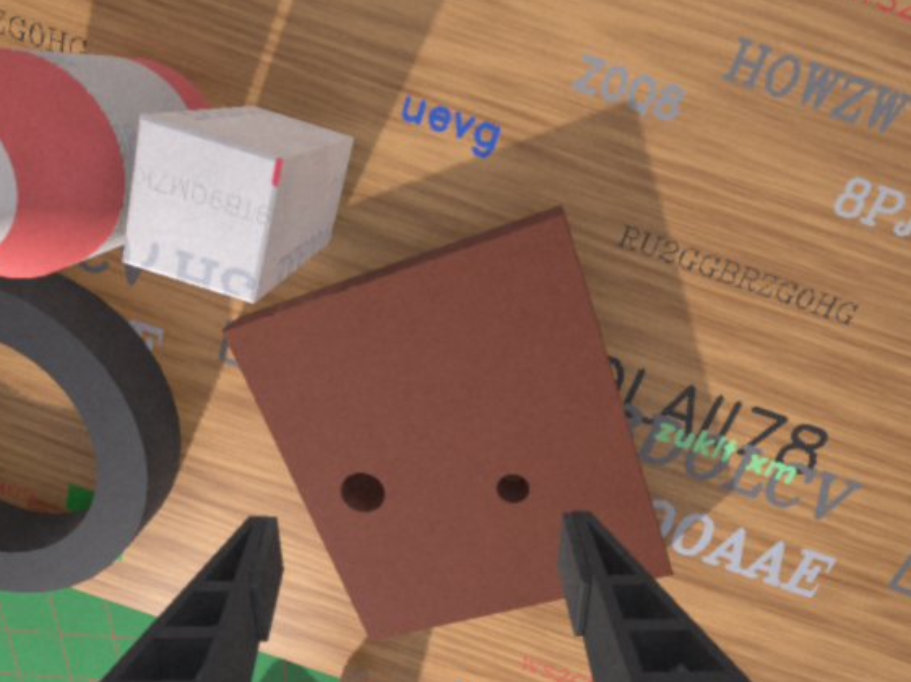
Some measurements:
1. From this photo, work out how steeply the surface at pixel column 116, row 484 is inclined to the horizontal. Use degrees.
0°
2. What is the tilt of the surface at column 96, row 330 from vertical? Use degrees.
0°
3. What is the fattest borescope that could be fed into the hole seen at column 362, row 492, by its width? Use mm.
14 millimeters
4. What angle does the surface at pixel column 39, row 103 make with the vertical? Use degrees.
27°
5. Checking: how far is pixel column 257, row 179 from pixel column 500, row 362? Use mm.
90 millimeters
